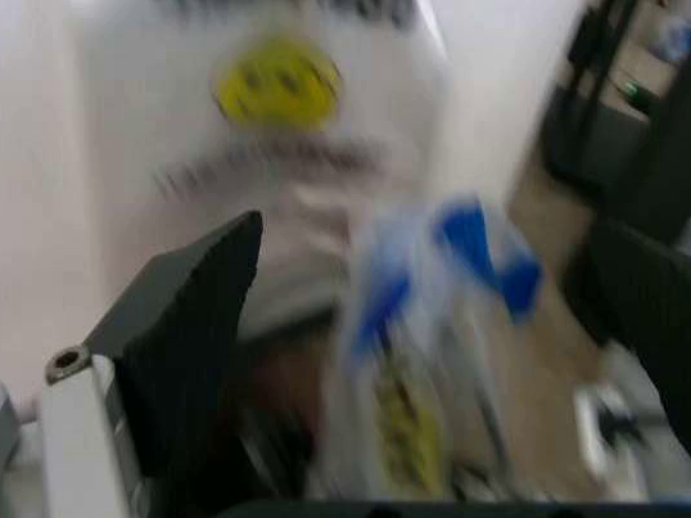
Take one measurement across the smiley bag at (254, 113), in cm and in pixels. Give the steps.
True size ≈ 31.4 cm
Edges: (77, 113), (438, 113)
Size in the image = 438 - 77 = 361 px
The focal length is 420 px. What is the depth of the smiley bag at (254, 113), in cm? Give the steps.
Depth = focal length * true size / size in the image = 420 * 31.4 / 361 = 36.5 cm
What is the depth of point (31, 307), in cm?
41.9
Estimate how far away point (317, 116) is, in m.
0.431
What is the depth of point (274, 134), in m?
0.429
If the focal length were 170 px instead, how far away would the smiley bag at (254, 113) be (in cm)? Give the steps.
Depth = focal length * true size / size in the image = 170 * 31.4 / 361 = 14.8 cm
